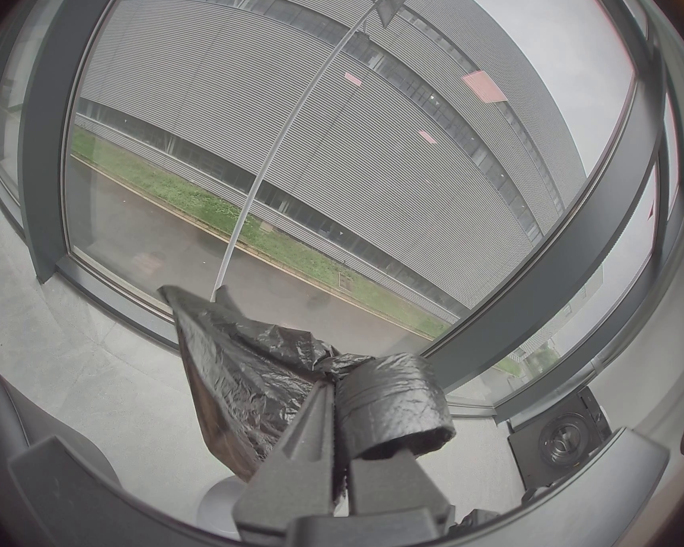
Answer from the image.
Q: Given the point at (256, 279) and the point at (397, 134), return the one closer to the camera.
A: The point at (397, 134).
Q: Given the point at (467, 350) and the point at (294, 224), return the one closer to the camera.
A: The point at (294, 224).
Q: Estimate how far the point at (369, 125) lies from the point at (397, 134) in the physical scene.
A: Approx. 5.9 cm.
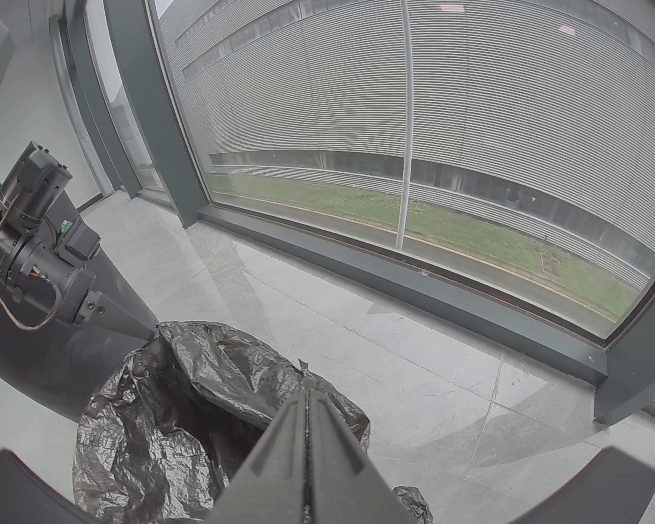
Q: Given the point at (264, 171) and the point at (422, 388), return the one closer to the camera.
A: The point at (422, 388).
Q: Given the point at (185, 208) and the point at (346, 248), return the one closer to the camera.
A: The point at (346, 248).
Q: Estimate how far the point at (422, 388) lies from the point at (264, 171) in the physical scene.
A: Approx. 65.4 cm.
